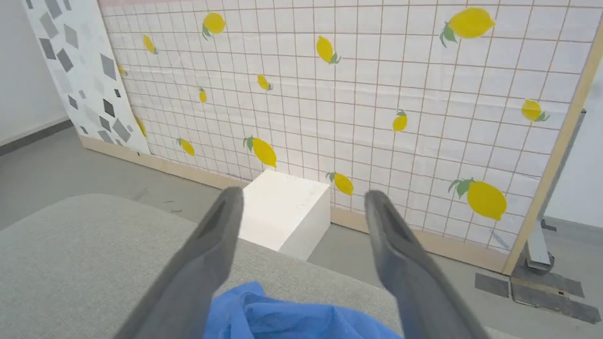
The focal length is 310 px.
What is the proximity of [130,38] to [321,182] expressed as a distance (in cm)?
76.6

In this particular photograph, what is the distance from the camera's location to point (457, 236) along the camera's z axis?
2.520 feet

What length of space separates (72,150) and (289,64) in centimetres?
139.1

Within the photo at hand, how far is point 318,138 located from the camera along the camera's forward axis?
2.699 ft

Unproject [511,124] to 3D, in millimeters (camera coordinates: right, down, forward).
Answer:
(405, -87, 599)

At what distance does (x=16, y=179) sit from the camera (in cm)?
131.7

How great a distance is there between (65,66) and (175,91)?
2.047 ft

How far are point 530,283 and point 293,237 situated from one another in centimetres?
57.2

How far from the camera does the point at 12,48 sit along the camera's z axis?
1457 millimetres

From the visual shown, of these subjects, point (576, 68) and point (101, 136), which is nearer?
point (576, 68)

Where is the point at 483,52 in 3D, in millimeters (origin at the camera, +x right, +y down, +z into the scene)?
(333, -213, 565)

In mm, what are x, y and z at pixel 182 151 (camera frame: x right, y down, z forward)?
(-440, -65, 1134)

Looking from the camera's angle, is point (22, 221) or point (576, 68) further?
point (576, 68)

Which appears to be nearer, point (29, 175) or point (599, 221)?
point (599, 221)

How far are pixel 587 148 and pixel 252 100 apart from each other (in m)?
0.826

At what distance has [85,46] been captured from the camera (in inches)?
42.98

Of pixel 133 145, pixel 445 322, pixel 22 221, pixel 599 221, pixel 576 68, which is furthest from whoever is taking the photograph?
pixel 133 145

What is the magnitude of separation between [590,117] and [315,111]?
61.6 centimetres

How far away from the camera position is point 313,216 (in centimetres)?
81.3

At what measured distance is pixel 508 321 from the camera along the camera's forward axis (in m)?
0.660

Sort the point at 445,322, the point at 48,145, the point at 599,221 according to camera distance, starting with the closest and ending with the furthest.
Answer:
the point at 445,322, the point at 599,221, the point at 48,145

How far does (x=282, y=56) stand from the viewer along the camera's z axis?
75.5cm

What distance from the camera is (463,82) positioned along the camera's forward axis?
0.604 metres
